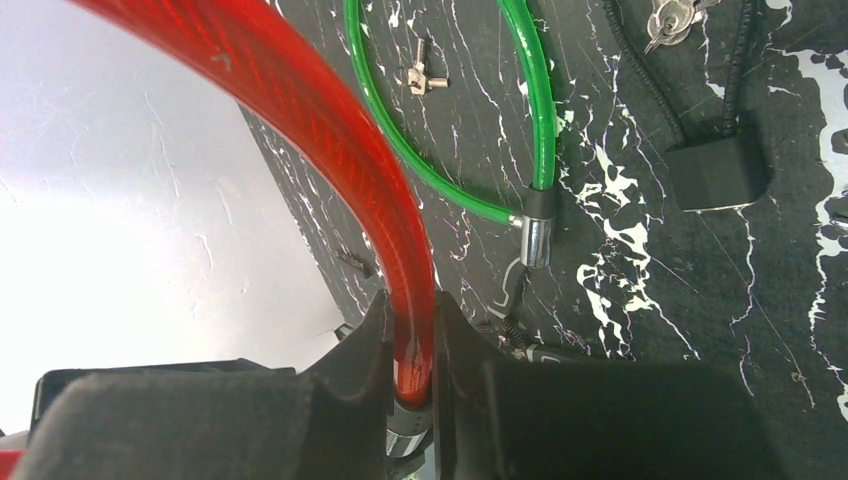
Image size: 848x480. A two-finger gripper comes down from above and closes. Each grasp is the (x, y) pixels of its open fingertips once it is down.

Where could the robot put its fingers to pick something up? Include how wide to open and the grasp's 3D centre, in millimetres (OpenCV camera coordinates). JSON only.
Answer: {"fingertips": [[682, 59], [753, 218]], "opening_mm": 81, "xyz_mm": [135, -48, 197]}

